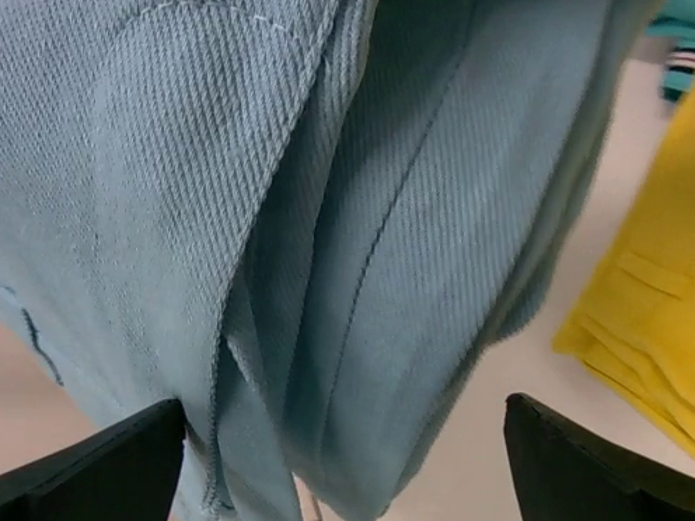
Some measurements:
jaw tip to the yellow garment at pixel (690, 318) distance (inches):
8.3
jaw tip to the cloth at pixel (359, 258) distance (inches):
2.2
